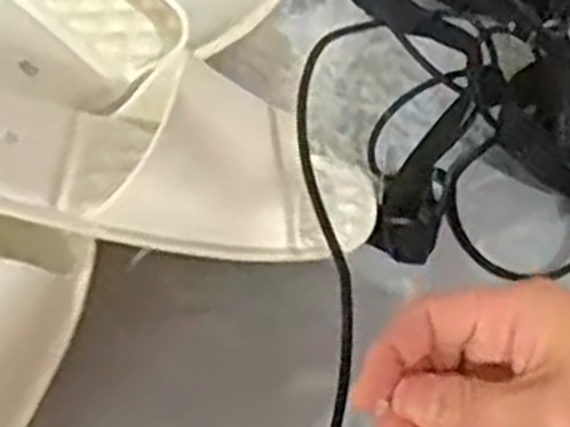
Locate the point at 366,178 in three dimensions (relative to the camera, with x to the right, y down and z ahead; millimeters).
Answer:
(48, -20, 551)

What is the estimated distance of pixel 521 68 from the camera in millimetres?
560

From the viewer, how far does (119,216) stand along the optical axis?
1.505 ft

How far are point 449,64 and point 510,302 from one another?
0.850 feet

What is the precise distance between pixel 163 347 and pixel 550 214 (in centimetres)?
22.6

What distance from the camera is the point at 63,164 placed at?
0.480 meters

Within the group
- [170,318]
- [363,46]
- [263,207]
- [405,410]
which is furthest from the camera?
[363,46]

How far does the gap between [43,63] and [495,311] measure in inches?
12.60

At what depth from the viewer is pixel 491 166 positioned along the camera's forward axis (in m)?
0.549

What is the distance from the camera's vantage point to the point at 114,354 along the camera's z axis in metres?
0.513

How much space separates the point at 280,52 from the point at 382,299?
0.558ft

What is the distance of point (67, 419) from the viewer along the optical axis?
49.5 cm

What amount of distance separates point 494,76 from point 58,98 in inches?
9.62

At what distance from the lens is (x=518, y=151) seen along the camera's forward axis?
53.6 centimetres

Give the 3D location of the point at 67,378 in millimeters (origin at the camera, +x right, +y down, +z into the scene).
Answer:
(-104, 80, 501)

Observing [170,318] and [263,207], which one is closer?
[263,207]

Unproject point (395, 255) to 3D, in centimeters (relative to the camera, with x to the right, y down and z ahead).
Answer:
(6.2, 2.4, 52.5)

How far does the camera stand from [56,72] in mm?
537

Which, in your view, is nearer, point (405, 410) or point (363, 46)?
point (405, 410)

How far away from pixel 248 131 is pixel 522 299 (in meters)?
0.216

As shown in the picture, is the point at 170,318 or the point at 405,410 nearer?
the point at 405,410

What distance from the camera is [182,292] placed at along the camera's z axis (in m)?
0.529

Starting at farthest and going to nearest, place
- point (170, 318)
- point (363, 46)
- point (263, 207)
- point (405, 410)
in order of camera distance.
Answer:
point (363, 46), point (170, 318), point (263, 207), point (405, 410)
